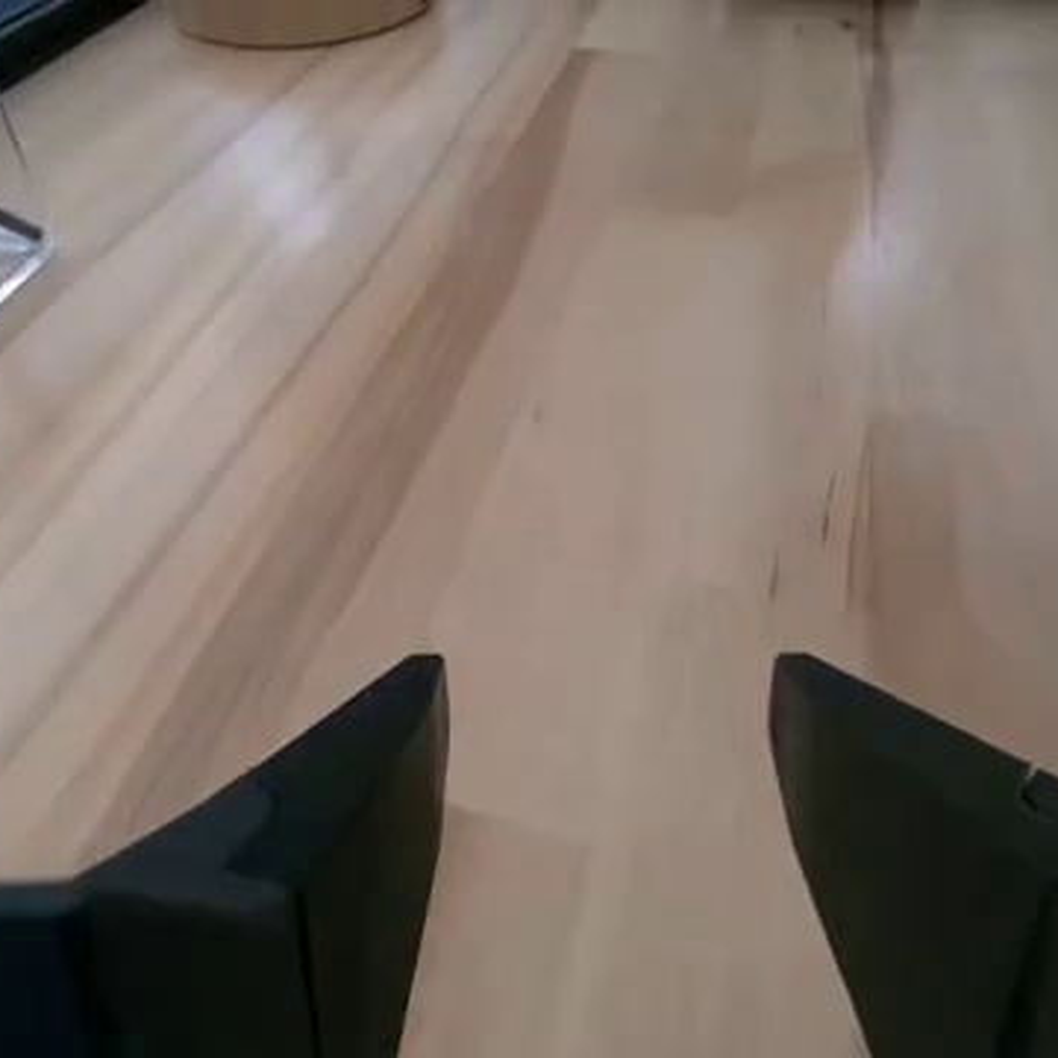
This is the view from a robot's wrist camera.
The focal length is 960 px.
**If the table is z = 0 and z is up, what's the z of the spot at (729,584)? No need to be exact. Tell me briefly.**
It's 0 in up.

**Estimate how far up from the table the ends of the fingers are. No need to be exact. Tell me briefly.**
I'd estimate 3 in.

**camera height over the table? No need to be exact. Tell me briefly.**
The camera is at 6 in.

